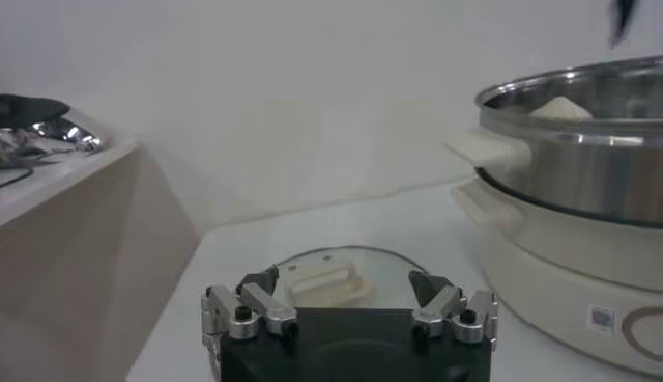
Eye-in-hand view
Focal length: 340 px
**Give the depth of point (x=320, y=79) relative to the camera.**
59 centimeters

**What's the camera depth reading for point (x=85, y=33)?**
54 centimeters

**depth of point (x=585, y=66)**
41 centimeters

